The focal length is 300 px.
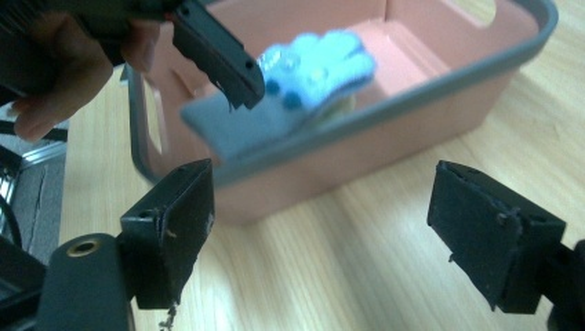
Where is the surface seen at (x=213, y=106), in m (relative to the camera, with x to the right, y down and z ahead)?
(-0.051, -0.038, 0.195)

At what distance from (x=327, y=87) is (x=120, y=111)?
0.258 meters

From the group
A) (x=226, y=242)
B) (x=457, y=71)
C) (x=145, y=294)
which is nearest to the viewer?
(x=145, y=294)

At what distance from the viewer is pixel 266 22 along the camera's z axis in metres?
0.297

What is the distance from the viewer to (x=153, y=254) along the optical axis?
6.3 centimetres

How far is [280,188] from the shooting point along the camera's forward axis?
203 mm

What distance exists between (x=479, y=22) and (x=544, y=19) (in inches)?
2.09

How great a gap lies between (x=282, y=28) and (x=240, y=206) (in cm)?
19.8

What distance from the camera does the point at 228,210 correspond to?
0.206 metres

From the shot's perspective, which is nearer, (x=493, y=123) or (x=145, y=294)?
(x=145, y=294)

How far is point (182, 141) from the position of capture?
0.260 m

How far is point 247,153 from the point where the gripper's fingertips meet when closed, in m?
0.084

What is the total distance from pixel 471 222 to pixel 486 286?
0.050 feet

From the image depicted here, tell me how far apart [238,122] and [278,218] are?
85mm

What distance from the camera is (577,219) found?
0.195m

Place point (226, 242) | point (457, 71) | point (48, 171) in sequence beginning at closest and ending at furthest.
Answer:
point (457, 71) → point (226, 242) → point (48, 171)

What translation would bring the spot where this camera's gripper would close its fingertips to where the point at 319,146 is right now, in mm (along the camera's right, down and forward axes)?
(6, -17, 55)

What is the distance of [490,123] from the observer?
0.244m

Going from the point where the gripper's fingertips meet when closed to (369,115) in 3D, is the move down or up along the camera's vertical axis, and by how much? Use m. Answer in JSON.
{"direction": "up", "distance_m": 0.034}

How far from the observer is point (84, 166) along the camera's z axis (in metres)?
0.302

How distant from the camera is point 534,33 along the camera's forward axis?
18.8cm

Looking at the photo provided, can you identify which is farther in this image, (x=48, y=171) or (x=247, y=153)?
(x=48, y=171)

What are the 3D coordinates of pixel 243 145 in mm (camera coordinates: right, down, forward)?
(-30, -12, 188)

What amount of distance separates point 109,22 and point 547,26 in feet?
0.740

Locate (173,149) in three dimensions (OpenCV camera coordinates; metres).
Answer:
(-0.092, -0.012, 0.232)

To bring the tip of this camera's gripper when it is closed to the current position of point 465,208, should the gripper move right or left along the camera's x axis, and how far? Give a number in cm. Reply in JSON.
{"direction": "right", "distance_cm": 3.7}
